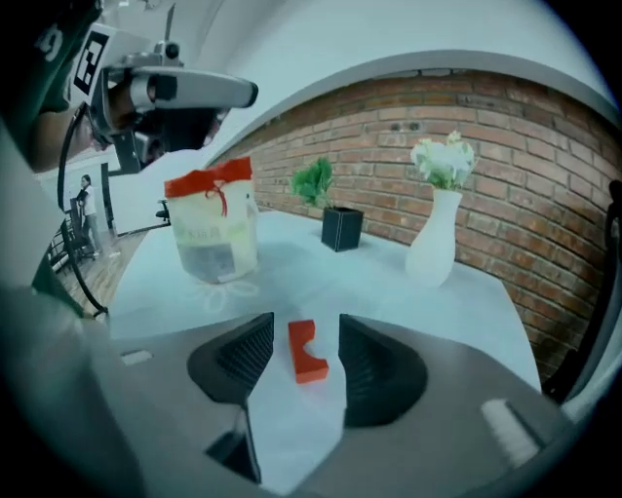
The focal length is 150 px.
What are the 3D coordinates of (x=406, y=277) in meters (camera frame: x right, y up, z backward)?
(0.219, -0.066, -0.307)

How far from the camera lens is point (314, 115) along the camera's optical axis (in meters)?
0.632

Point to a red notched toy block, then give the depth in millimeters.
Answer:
(304, 357), 121 millimeters

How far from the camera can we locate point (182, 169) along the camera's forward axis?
8.274 ft

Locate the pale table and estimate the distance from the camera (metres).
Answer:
(291, 282), 0.279 metres

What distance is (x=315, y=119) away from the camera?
63.6 centimetres

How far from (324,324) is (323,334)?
0.059ft

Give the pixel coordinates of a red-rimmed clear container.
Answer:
(213, 227)

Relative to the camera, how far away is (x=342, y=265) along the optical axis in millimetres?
350

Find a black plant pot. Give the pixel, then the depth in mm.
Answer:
(340, 227), 389 mm

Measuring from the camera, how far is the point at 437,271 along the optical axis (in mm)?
247

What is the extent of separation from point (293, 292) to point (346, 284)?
10.4 centimetres

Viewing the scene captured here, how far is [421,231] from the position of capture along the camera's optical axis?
0.276 m

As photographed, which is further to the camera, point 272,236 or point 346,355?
point 272,236

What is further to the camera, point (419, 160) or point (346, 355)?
point (419, 160)

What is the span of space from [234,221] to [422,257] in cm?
36.7

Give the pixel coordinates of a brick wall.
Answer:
(524, 144)

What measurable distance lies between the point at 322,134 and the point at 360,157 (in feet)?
0.861

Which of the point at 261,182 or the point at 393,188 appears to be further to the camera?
the point at 261,182

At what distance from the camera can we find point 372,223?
0.589 m

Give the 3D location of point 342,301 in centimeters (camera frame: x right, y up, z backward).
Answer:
(5.3, -8.7, -23.6)

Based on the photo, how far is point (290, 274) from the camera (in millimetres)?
304
